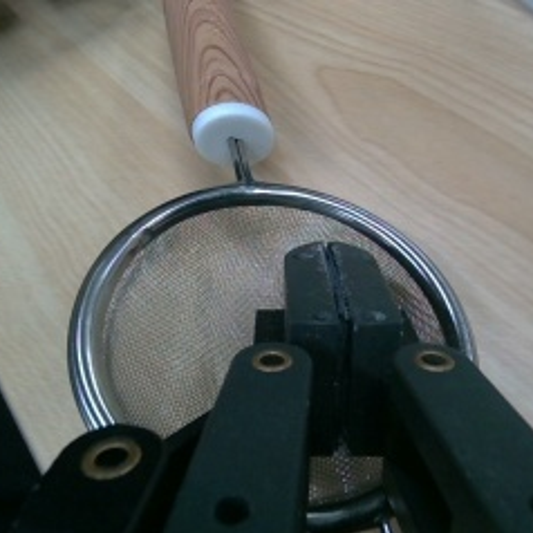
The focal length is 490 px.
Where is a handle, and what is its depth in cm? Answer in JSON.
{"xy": [216, 81], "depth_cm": 11.8}
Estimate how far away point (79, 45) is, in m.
0.187
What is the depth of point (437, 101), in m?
0.136
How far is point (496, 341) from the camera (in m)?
0.102
